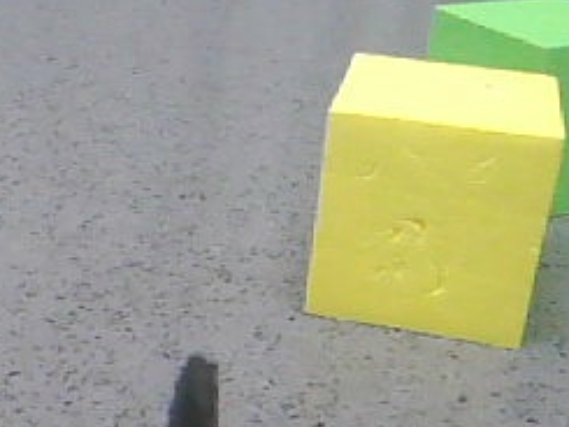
[request] Looking at the yellow cube, how wide is it? (Unit: centimeters) Leave out the unit.
[reply] 5.8
